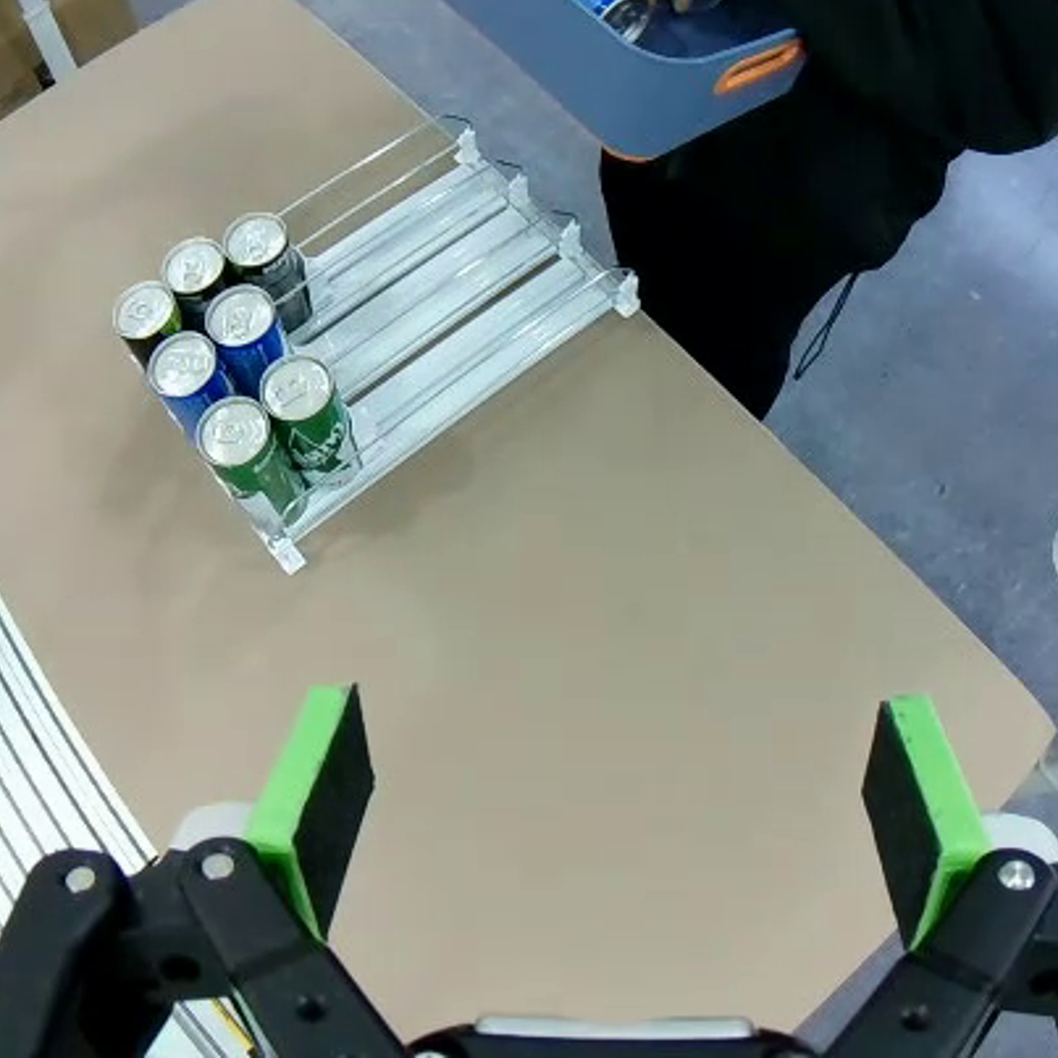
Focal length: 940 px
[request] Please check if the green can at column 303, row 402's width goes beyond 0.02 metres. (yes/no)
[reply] yes
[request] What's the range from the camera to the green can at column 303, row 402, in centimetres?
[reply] ~61.8 centimetres
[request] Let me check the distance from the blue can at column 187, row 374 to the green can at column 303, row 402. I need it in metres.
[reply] ~0.091 metres
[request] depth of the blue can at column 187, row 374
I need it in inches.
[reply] ~24.3 inches
